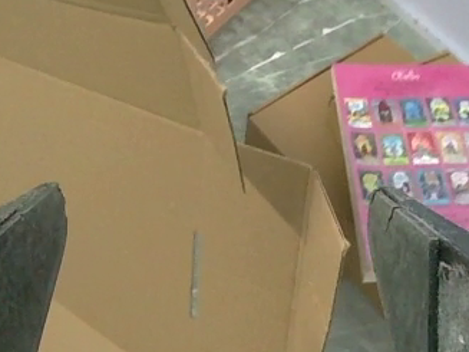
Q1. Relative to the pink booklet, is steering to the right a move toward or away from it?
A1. toward

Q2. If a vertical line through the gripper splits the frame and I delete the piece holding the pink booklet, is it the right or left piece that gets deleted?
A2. right

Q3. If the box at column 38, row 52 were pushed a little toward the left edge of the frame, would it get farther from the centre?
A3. yes

